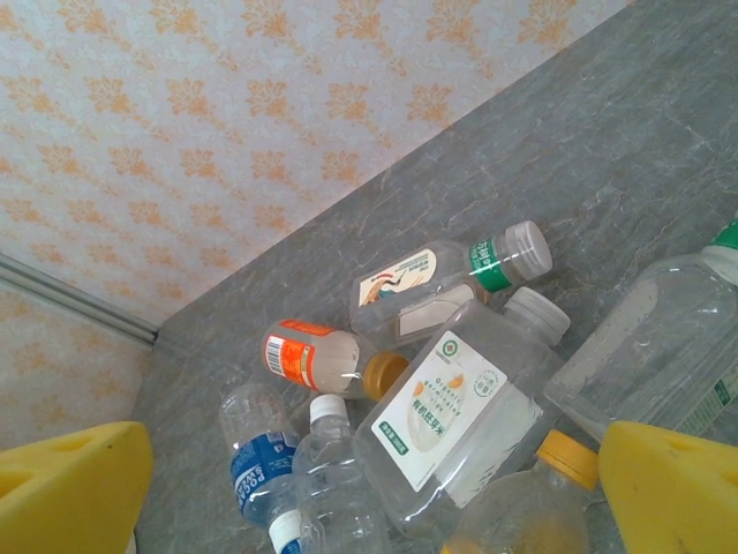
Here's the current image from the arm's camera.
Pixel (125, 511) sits 8.5 cm from the camera.
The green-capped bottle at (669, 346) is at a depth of 20.7 cm.
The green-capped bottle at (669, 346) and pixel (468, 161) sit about 31.3 cm from each other.
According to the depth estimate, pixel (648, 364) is 20.9 cm from the camera.
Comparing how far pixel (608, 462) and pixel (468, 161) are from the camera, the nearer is pixel (608, 462).
